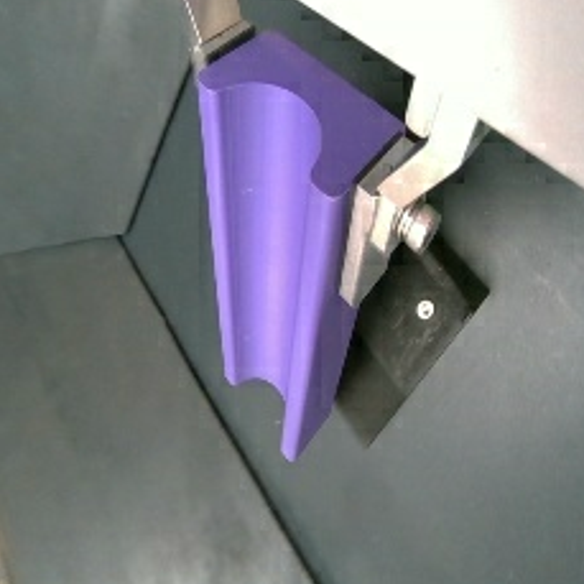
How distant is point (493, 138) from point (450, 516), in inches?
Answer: 7.6
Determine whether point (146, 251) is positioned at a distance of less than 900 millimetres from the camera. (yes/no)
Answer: yes
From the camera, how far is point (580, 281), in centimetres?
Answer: 23.4
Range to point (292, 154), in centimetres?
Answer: 13.5
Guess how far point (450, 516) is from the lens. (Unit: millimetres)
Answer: 282
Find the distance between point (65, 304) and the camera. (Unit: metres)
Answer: 0.416
